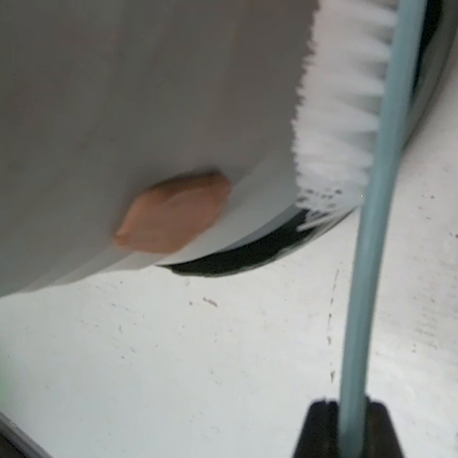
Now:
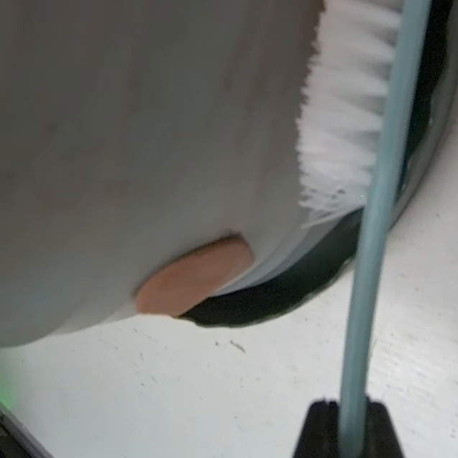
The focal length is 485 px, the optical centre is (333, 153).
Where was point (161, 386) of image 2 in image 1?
[140, 355]
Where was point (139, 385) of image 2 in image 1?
[119, 358]
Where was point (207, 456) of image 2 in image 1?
[187, 417]
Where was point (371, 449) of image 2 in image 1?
on the gripper
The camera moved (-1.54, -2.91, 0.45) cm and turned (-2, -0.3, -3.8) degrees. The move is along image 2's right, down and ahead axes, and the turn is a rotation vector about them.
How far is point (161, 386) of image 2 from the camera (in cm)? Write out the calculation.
Match in image 1: (140, 355)
Lens distortion: small, but non-square pixels can throw off triangulation
Estimated depth ~ 24.3 cm
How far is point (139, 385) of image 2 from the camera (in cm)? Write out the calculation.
Match in image 1: (119, 358)
Lens distortion: small, but non-square pixels can throw off triangulation
Estimated depth ~ 25.3 cm
